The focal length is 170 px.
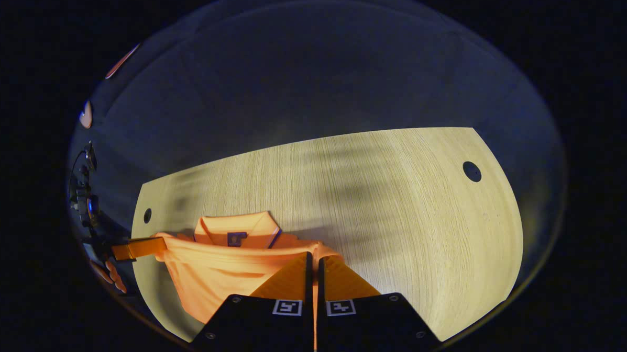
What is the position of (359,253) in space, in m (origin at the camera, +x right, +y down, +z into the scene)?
(0.064, 0.121, 0.205)

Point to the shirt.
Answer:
(222, 261)

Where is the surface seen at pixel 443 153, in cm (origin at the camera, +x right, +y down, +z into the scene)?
(27.6, -5.9, 27.8)

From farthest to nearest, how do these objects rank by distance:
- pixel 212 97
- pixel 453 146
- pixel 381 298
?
1. pixel 453 146
2. pixel 212 97
3. pixel 381 298

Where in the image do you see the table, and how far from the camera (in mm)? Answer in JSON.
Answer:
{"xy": [395, 212], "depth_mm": 231}

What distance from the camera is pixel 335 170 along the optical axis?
0.294m

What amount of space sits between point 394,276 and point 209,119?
400 millimetres

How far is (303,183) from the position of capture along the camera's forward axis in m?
0.289

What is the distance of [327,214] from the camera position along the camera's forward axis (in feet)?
0.815

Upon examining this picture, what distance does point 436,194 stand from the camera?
9.14 inches

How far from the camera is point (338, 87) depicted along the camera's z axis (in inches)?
8.43

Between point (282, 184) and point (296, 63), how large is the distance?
22.4 centimetres

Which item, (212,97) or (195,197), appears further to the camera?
(195,197)

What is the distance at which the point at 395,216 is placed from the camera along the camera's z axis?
0.227 meters

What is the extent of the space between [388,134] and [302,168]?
203 mm

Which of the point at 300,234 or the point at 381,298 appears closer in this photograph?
the point at 381,298

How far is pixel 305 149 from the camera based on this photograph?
0.335m

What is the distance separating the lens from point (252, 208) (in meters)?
0.274

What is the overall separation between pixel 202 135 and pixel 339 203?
0.294 metres
